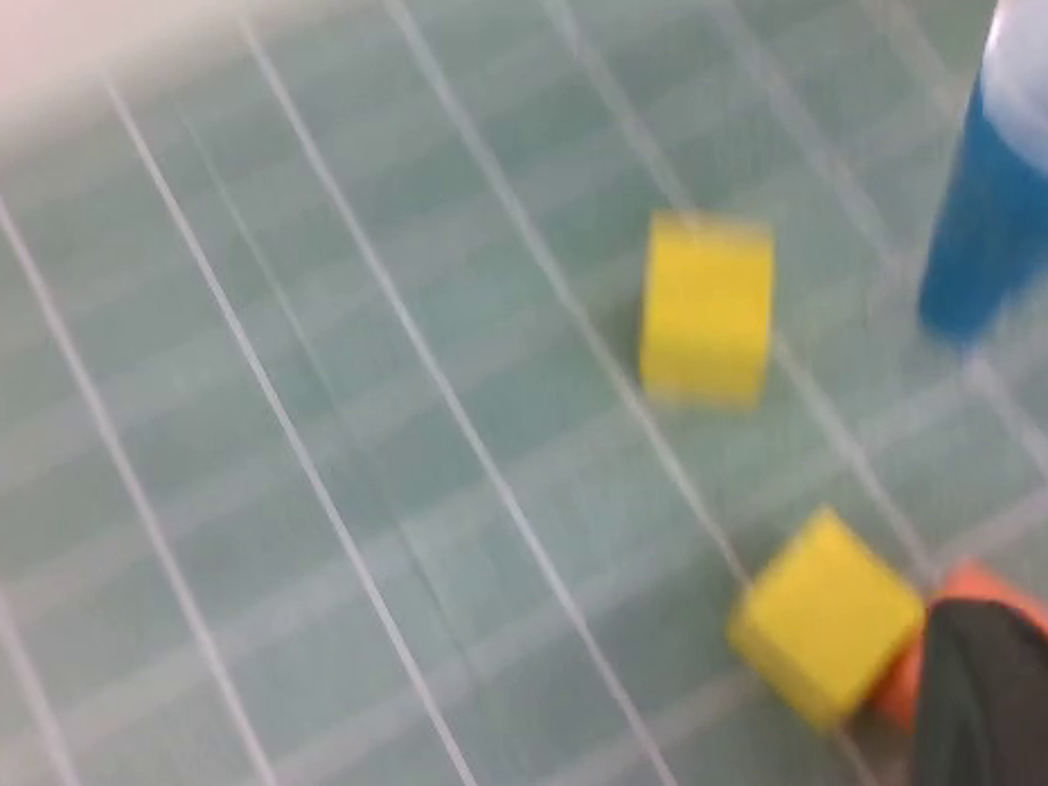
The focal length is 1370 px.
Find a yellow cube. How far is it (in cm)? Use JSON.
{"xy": [826, 618], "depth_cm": 39.1}
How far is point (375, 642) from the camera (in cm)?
43.7
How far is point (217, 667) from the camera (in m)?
0.44
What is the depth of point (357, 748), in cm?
42.3
